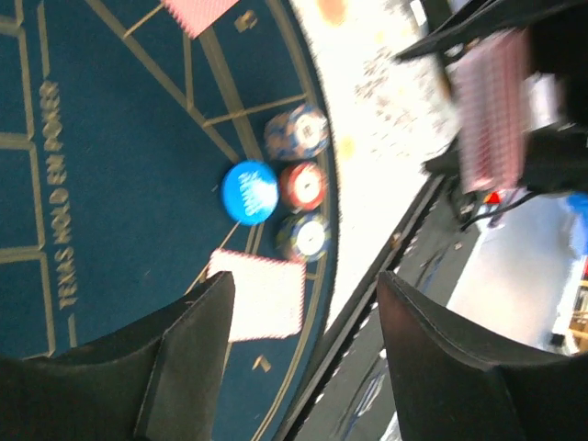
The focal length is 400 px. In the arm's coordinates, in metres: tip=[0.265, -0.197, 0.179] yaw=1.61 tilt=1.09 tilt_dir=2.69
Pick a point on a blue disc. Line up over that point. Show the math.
Blue disc: at (250, 186)
Spot straight below the gripper: (151, 257)
Error right in the picture ~ 0.074 m
Error up in the picture ~ 0.055 m
Picture right, in the arm's axes = (cos(yaw), sin(yaw)) = (cos(1.61), sin(1.61)) = (-0.039, 0.999)
Picture up, in the arm's axes = (-sin(yaw), cos(yaw)) = (-0.999, -0.039)
Move = error right * picture right + error up * picture up = 0.074 * (-0.039, 0.999) + 0.055 * (-0.999, -0.039) = (-0.058, 0.072) m
Goal = tip + move = (0.265, -0.197) + (-0.058, 0.072) = (0.207, -0.125) m
Distance to move = sqrt((-0.058)**2 + 0.072**2) = 0.092 m
Lined up already (within 0.02 m)? 0.092 >= 0.02, so no
